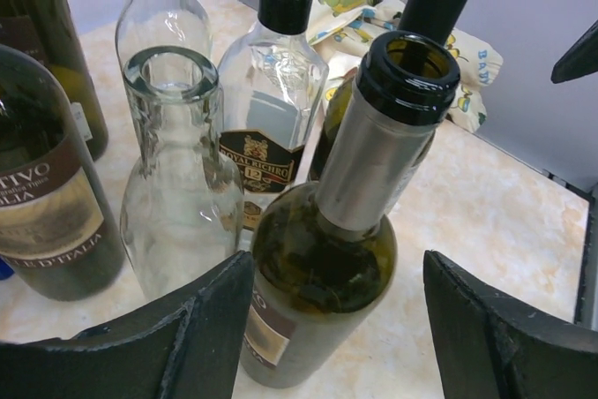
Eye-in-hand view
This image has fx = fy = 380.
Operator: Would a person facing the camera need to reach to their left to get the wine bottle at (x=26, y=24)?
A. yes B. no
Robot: B. no
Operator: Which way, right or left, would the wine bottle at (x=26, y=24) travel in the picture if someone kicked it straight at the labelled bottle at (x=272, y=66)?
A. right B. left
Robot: A. right
